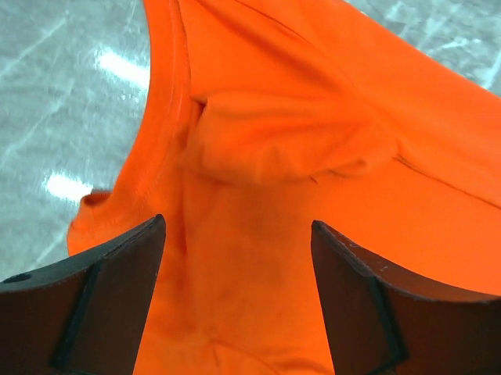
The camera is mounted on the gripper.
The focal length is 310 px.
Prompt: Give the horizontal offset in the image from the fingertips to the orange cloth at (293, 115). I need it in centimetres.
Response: 3.8 to the right

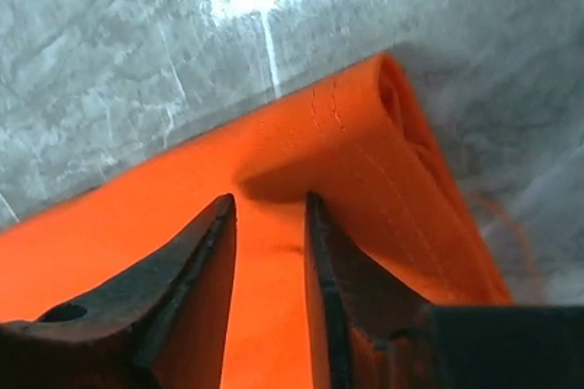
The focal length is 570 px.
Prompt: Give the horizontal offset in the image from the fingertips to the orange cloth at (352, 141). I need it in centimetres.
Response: 2.0 to the right

